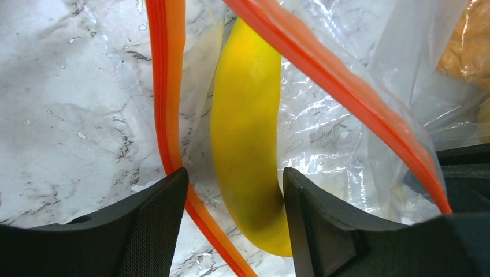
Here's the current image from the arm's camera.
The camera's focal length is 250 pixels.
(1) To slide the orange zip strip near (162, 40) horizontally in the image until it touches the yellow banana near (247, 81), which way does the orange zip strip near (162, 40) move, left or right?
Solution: right
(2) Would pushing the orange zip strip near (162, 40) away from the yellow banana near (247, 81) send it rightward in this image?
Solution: no
